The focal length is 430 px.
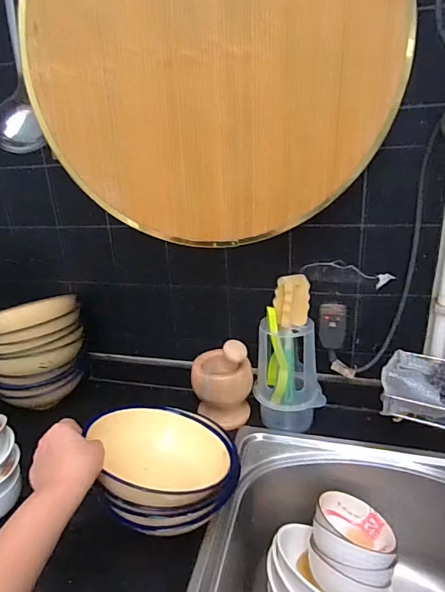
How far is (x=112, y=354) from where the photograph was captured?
0.868m

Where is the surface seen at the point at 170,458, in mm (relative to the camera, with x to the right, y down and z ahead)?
(-73, 223, 591)

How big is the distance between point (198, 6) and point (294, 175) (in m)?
0.226

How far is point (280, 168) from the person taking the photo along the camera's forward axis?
0.567 meters

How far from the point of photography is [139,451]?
577 millimetres

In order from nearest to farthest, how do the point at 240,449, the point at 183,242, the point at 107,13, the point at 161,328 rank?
the point at 107,13 → the point at 183,242 → the point at 240,449 → the point at 161,328

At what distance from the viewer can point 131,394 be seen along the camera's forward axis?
89.6 cm

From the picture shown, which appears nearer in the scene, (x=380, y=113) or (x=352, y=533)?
(x=380, y=113)

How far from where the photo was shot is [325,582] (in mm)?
597

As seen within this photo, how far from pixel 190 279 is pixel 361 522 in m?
0.479

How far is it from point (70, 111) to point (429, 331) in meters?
0.621

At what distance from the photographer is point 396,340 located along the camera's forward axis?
0.731 meters

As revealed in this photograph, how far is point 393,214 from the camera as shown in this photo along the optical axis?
2.170 feet

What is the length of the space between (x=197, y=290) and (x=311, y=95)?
39.3cm

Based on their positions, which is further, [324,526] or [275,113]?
[324,526]

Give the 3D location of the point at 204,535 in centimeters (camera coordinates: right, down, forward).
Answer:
(-2.4, 30.7, 55.3)

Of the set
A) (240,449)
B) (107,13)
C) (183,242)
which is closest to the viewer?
(107,13)

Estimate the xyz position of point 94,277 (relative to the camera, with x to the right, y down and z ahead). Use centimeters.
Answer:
(-24.5, -3.4, 80.7)

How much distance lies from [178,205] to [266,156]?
131mm

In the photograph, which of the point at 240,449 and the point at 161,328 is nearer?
the point at 240,449

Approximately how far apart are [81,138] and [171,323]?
1.305ft

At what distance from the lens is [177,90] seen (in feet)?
1.734

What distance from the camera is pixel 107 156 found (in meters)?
0.557
